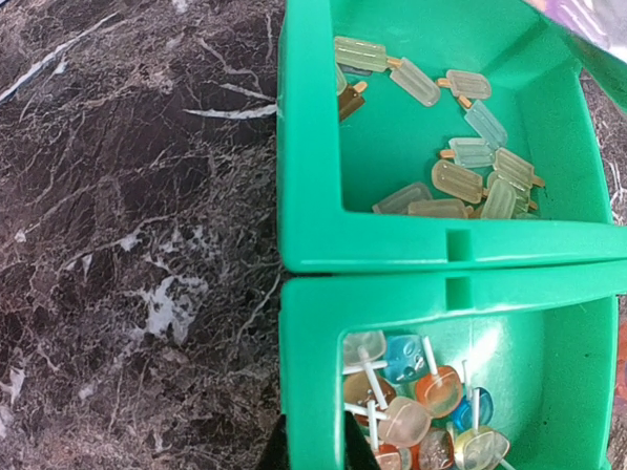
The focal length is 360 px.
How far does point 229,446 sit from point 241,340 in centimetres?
5.1

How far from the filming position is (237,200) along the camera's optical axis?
15.9 cm

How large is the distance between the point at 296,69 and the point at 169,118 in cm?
11.4

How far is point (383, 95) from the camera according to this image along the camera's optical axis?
0.530 feet

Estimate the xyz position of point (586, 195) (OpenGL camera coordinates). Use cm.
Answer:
(13.7, 2.0, -14.4)

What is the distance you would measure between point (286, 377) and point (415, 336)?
9.4cm

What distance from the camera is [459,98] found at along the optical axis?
0.170 metres

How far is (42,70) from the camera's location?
0.485 feet

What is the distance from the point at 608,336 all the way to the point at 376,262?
150 millimetres

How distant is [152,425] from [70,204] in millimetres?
109

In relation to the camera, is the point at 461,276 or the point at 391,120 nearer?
the point at 461,276

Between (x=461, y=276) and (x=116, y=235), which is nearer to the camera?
(x=461, y=276)

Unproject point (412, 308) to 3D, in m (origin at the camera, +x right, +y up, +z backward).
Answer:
(0.019, -0.014, -0.066)

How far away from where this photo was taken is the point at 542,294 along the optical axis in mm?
75

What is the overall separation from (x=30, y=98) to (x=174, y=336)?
152 millimetres

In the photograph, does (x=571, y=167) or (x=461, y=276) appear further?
(x=571, y=167)

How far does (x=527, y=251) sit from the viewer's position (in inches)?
2.91

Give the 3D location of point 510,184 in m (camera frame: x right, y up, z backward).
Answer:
(0.103, 0.026, -0.167)

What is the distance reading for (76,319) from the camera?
0.445ft

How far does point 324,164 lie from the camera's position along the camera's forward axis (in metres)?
0.065

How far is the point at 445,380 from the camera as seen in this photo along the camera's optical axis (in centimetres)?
13.9
